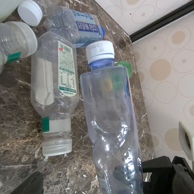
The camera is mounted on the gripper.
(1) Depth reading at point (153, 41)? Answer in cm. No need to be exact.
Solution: about 69 centimetres
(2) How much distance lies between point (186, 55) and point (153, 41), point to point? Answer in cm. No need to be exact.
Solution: about 18 centimetres
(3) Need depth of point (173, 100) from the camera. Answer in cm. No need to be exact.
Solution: about 62 centimetres
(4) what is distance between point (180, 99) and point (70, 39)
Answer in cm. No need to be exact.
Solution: about 58 centimetres
